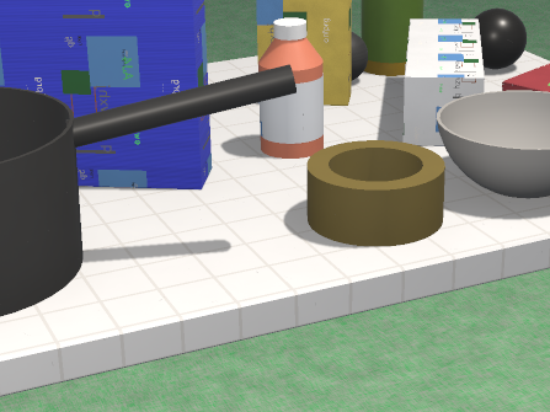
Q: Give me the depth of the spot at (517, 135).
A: Close to 1.128 m.
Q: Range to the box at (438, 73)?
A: 1.156 m, roughly.
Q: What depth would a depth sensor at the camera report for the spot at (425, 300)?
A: Close to 2.687 m.
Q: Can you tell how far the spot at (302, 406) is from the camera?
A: Looks like 2.306 m.
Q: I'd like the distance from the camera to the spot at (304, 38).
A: The camera is 1.132 m from the spot at (304, 38).
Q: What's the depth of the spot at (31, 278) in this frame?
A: About 0.883 m from the camera.
